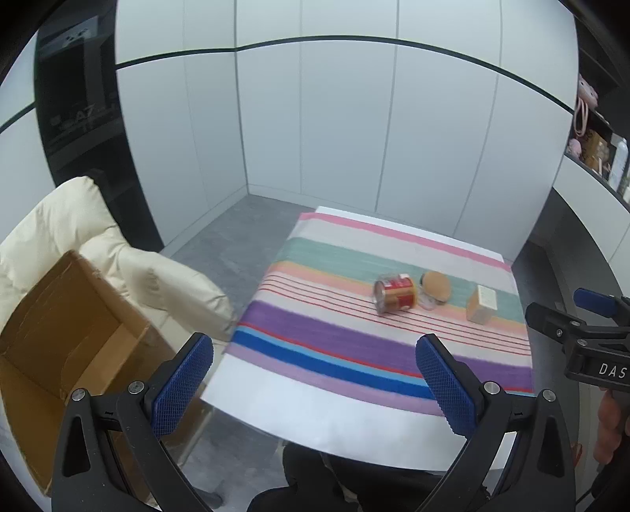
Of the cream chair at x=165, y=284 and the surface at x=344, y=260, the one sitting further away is the surface at x=344, y=260.
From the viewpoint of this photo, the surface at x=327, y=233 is 552 mm away.
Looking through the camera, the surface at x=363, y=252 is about 508 mm away.
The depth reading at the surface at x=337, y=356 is 342 mm.
